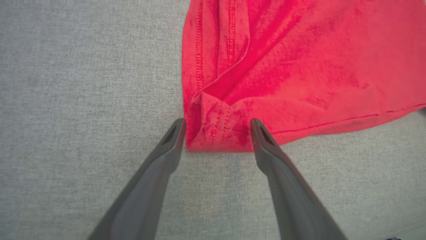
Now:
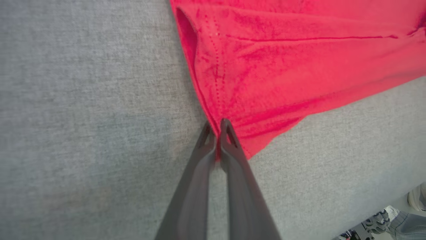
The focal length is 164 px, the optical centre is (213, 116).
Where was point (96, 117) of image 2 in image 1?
[138, 59]
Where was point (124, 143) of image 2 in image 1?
[152, 79]
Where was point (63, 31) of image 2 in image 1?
[131, 11]
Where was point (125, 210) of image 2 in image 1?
[141, 129]
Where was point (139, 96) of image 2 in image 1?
[169, 51]
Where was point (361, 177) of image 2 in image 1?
[367, 162]
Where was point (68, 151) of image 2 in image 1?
[114, 76]
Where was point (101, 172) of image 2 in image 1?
[131, 95]
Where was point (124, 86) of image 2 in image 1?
[161, 44]
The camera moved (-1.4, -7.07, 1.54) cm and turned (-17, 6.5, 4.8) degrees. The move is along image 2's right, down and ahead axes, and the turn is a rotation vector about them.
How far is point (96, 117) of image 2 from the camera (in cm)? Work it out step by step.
Same point in image 1: (138, 59)
Lens distortion: small
Corrected for the turn = (138, 59) rotated by (17, -6.5, -4.8) degrees = (90, -1)
Shift in y = -1 - 117 = -118 px
Pixels from centre = -1 - 116 = -117 px
Depth = (focal length * move down - pixels from centre * move ahead) / shift = (164 * (-7.07) - (-117) * 1.54) / (-118) = (-1159.48 - (-180.18)) / (-118) = -979.3 / (-118) = 8.3 cm
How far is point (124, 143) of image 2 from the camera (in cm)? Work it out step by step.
Same point in image 1: (152, 79)
Lens distortion: small
Corrected for the turn = (152, 79) rotated by (17, -6.5, -4.8) degrees = (115, 26)
Shift in y = 26 - 143 = -117 px
Pixels from centre = 26 - 116 = -90 px
Depth = (focal length * move down - pixels from centre * move ahead) / shift = (164 * (-7.07) - (-90) * 1.54) / (-117) = (-1159.48 - (-138.6)) / (-117) = -1020.88 / (-117) = 8.7 cm
